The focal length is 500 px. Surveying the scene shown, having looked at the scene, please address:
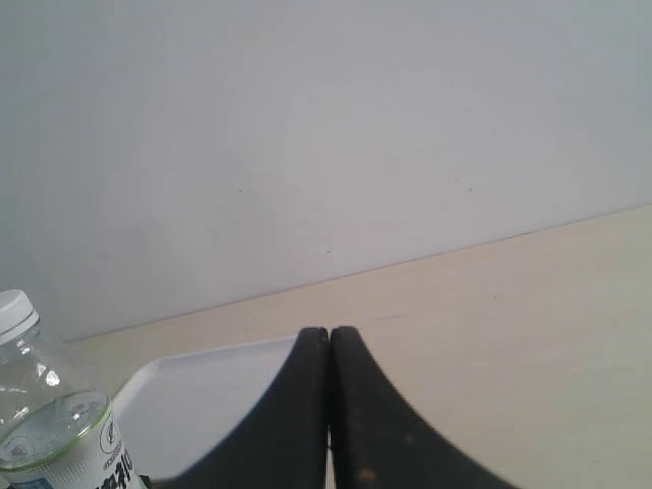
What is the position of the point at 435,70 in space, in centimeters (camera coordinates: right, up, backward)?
(12.8, 17.9, -58.4)

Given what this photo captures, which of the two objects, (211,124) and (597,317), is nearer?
(597,317)

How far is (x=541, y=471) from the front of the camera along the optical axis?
0.344 m

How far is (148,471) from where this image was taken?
464 millimetres

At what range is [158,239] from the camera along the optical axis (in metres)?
0.701

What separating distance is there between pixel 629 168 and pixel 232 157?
19.32 inches

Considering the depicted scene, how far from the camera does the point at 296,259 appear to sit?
70.1 cm

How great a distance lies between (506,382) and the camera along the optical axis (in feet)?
1.402

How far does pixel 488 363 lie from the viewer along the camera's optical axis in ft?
1.498

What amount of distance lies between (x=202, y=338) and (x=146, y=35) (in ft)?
1.251

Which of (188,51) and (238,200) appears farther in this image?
(238,200)

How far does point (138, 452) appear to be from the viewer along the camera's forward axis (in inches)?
19.34

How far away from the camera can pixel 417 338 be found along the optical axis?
52.2 centimetres

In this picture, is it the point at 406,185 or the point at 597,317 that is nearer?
the point at 597,317

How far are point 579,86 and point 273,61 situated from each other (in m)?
0.354

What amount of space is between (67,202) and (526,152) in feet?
1.971

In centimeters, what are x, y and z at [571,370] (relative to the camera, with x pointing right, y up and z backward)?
(20.3, -12.0, -41.9)
